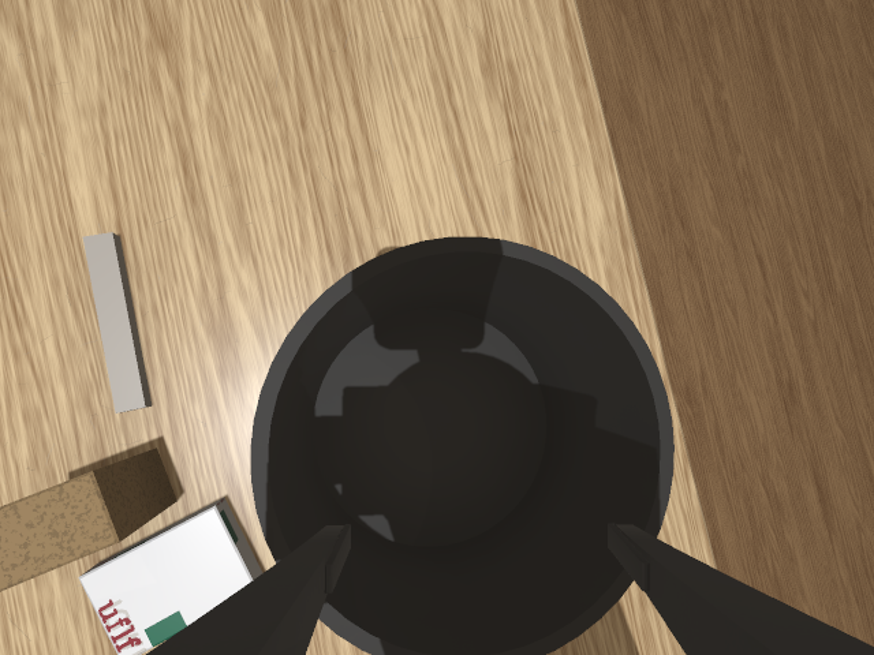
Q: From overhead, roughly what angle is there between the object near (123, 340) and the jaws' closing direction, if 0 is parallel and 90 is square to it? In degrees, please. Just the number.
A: 78
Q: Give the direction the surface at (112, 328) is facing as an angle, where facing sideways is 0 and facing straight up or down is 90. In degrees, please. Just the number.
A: 90
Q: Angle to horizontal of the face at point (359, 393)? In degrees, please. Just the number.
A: 0
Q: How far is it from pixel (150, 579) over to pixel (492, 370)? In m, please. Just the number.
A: 0.160
